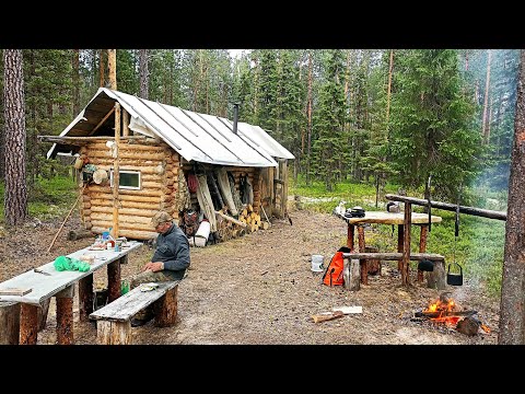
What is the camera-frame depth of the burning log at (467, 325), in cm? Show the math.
Edges: (457, 323), (479, 330)
Actual span parallel to the image plane ≈ 33.5 cm
Span in the image = √((479 - 457)² + (330 - 323)²) = 23 px
Focal length ≈ 410 px
Distance = focal length · actual span / span in the image = 410 · 33.5 / 23 = 597.2 cm
